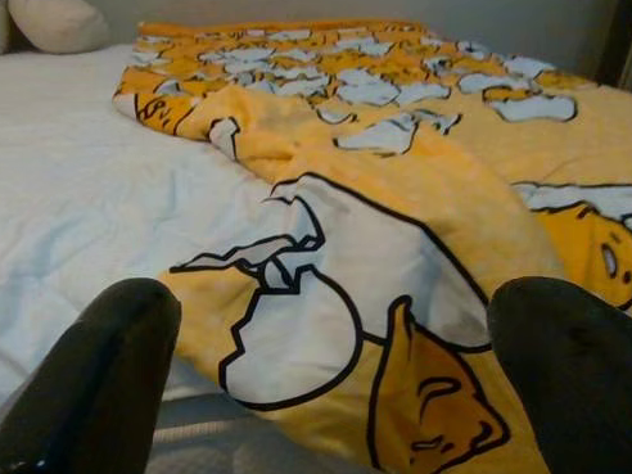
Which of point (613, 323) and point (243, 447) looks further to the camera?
point (243, 447)

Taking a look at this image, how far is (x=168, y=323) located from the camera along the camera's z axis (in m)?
0.10

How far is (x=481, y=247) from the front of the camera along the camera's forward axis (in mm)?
379

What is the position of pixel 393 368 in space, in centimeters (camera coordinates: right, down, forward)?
(5.3, 9.0, 35.8)

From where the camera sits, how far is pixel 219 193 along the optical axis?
0.53 meters

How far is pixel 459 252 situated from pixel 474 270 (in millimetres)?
17

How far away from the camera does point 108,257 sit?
43.1 centimetres

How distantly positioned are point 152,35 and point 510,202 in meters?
1.20

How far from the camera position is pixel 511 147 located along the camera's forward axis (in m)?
0.60

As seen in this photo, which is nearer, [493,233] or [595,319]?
[595,319]

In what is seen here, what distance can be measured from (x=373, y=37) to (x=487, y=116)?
66.8cm

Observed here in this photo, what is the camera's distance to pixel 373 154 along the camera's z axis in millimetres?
491

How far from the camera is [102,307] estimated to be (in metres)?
0.08

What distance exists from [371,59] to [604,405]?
3.485 ft

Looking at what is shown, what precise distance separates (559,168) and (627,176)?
0.208 feet

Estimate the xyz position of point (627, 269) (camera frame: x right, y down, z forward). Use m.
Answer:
(0.261, 0.027, 0.445)

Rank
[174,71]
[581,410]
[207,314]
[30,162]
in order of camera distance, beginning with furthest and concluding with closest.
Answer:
1. [174,71]
2. [30,162]
3. [207,314]
4. [581,410]

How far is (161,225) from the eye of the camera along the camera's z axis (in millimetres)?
469

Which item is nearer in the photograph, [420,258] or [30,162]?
[420,258]

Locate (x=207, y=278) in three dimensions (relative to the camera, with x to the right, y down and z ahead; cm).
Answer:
(-7.9, 3.0, 37.8)

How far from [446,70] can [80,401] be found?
98.7 centimetres

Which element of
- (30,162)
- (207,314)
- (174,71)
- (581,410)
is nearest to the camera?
(581,410)

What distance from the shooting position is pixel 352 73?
935 mm
